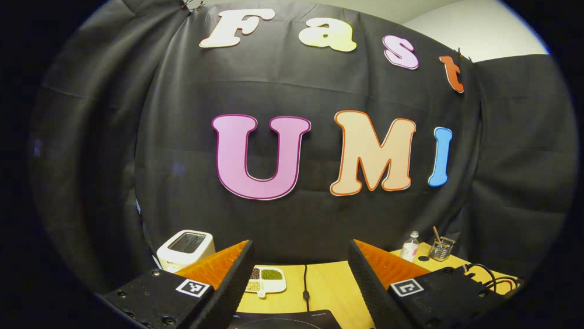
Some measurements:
Prompt: What is the distance between the camera and the surface at <238, 217>?
Response: 585 mm.

Prompt: please estimate depth for the surface at <196, 40>
Response: 525 mm.

Prompt: In this picture, how far from the camera is the surface at <293, 116>?
Response: 561 mm.

